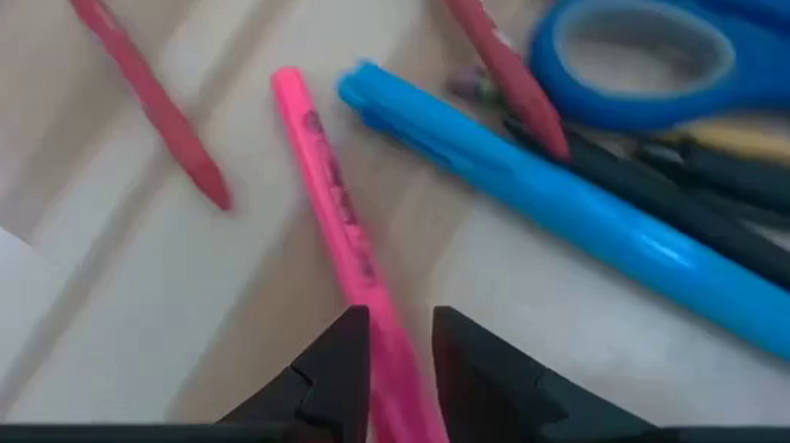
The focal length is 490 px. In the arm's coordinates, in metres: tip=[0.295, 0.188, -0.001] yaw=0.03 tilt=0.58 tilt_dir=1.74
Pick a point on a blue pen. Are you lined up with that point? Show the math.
Blue pen: pixel (620, 236)
Spot straight below the gripper: (401, 326)
Gap right in the picture ≈ 0.050 m
Gap up in the picture ≈ 0.020 m
Picture right, in the arm's axes = (cos(yaw), sin(yaw)) = (cos(0.03), sin(0.03)) = (1.000, 0.030)
Picture up, in the arm's axes = (-sin(yaw), cos(yaw)) = (-0.030, 1.000)
Move = gap right × picture right + gap up × picture up = 0.050 × (1.000, 0.030) + 0.020 × (-0.030, 1.000) = (0.049, 0.022) m
New position = tip + move = (0.295, 0.188) + (0.049, 0.022) = (0.344, 0.210) m
Length of the move = √(0.049² + 0.022²) = 0.054 m
Lined up (within 0.02 m)? 0.054 ≥ 0.02, so no
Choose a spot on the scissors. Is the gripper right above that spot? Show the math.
Scissors: pixel (739, 29)
Spot straight below the gripper: (401, 326)
Gap right in the picture ≈ 0.083 m
Gap up in the picture ≈ 0.071 m
Picture right, in the arm's axes = (cos(yaw), sin(yaw)) = (cos(0.03), sin(0.03)) = (1.000, 0.030)
Picture up, in the arm's axes = (-sin(yaw), cos(yaw)) = (-0.030, 1.000)
Move = gap right × picture right + gap up × picture up = 0.083 × (1.000, 0.030) + 0.071 × (-0.030, 1.000) = (0.081, 0.073) m
New position = tip + move = (0.295, 0.188) + (0.081, 0.073) = (0.376, 0.261) m
Length of the move = √(0.081² + 0.073²) = 0.109 m
Lined up (within 0.02 m)? 0.109 ≥ 0.02, so no
